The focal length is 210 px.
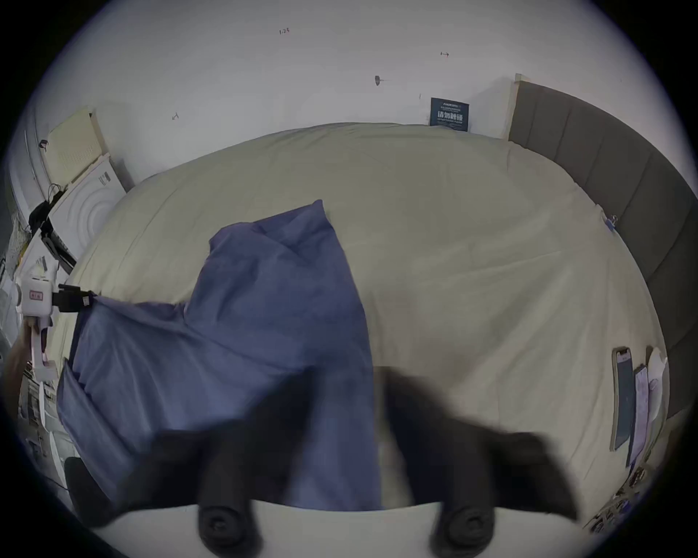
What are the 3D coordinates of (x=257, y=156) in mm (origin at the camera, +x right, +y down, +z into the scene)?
(-251, -338, 464)

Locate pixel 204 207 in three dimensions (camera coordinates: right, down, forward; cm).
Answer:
(-27.5, -13.6, 31.5)

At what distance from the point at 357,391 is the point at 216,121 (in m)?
1.126

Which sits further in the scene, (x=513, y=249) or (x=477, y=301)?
(x=513, y=249)

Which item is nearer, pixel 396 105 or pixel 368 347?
pixel 368 347

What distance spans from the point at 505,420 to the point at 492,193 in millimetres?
325

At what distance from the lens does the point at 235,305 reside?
0.215 metres

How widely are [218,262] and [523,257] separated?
387 millimetres

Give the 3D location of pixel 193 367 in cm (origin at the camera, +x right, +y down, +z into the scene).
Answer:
(-17.1, 9.7, 17.2)

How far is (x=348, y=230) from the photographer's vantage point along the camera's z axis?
0.776 feet

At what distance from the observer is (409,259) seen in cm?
20.5

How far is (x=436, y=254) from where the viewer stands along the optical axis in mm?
207

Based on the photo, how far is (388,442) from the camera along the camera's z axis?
0.418ft

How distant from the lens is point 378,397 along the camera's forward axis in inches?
6.27

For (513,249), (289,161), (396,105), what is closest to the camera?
(513,249)

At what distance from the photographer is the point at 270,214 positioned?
27.0cm

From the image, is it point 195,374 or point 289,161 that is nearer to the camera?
point 195,374

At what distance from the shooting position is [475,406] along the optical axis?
12.1 centimetres

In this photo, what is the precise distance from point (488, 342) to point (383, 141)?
50.2cm

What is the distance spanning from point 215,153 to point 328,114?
498 millimetres

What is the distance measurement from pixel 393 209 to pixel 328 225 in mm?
88

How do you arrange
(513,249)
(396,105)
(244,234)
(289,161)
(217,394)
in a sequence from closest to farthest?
(217,394), (513,249), (244,234), (289,161), (396,105)

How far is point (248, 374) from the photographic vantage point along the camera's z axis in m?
0.174
